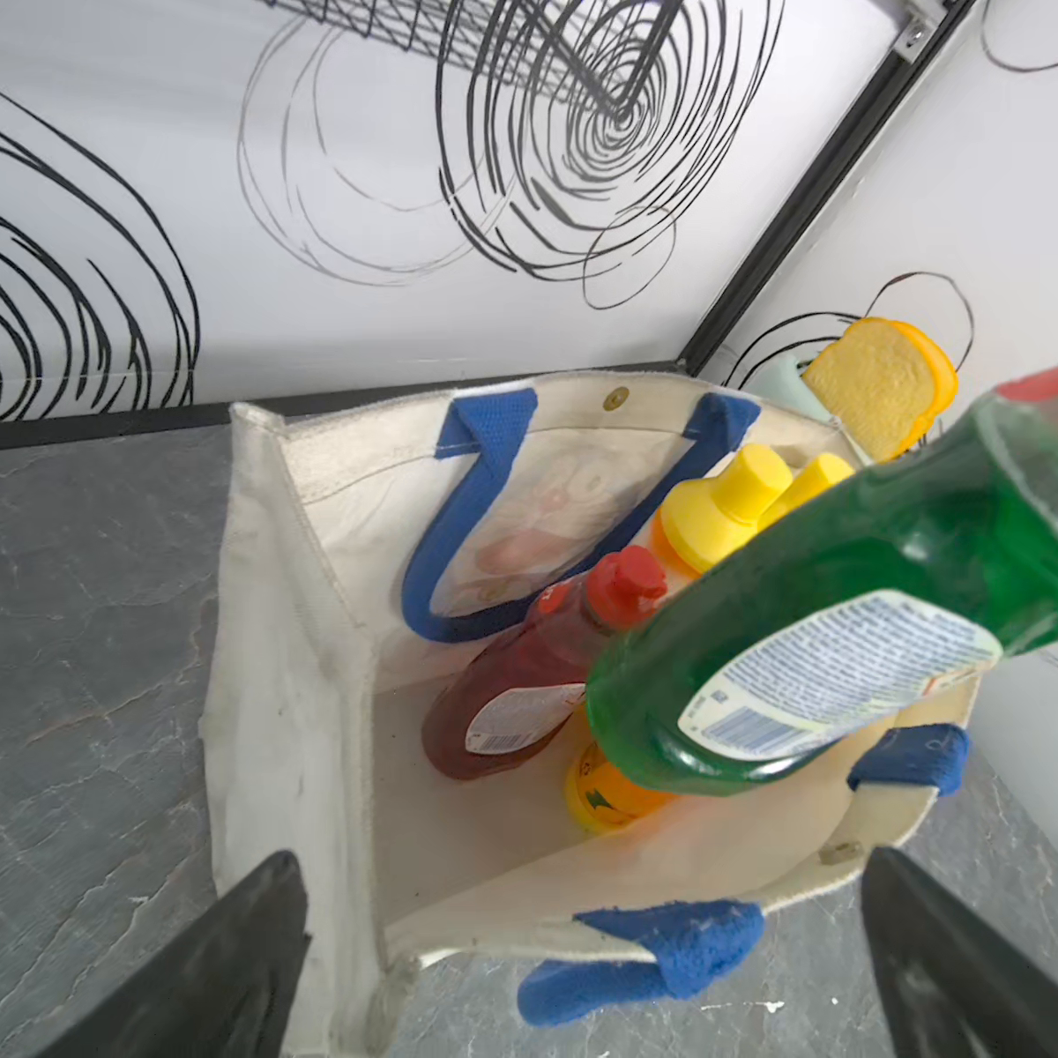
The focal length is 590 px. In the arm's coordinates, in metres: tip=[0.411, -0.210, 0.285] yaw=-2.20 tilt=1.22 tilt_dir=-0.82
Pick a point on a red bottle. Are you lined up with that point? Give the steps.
Red bottle: at (496, 718)
Spot straight below the gripper: (319, 1006)
Error right in the picture ≈ 0.047 m
Error up in the picture ≈ 0.109 m
Picture right, in the arm's axes = (cos(yaw), sin(yaw)) = (cos(-2.20), sin(-2.20)) = (-0.589, -0.808)
Picture up, in the arm's axes = (-sin(yaw), cos(yaw)) = (0.808, -0.589)
Move = error right × picture right + error up × picture up = 0.047 × (-0.589, -0.808) + 0.109 × (0.808, -0.589) = (0.060, -0.102) m
Target = tip + move = (0.411, -0.210) + (0.060, -0.102) = (0.471, -0.312) m
Distance to move = √(0.060² + (-0.102)²) = 0.118 m
Lined up (within 0.02 m)? 0.118 ≥ 0.02, so no
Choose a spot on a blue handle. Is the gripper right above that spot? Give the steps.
Blue handle: at (485, 428)
Spot straight below the gripper: (319, 1006)
Error right in the picture ≈ -0.015 m, after correcting for the viewing angle (in raw pixels, the point is right of the landing spot)
Error up in the picture ≈ 0.140 m
Picture right, in the arm's axes = (cos(yaw), sin(yaw)) = (cos(-2.20), sin(-2.20)) = (-0.589, -0.808)
Picture up, in the arm's axes = (-sin(yaw), cos(yaw)) = (0.808, -0.589)
Move = error right × picture right + error up × picture up = -0.015 × (-0.589, -0.808) + 0.140 × (0.808, -0.589) = (0.122, -0.070) m
Target = tip + move = (0.411, -0.210) + (0.122, -0.070) = (0.533, -0.280) m
Distance to move = √(0.122² + (-0.070)²) = 0.141 m
Lined up (within 0.02 m)? 0.141 ≥ 0.02, so no
